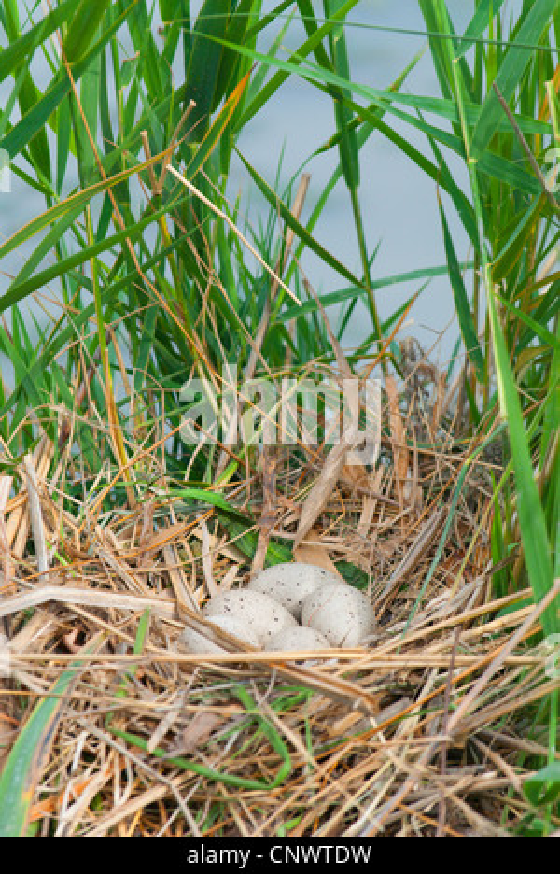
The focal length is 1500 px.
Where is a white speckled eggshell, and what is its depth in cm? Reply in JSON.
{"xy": [292, 583], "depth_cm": 81.0}
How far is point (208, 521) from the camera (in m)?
0.868
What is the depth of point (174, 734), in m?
0.669
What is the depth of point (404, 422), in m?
0.922
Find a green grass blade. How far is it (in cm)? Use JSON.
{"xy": [462, 303], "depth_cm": 81.2}
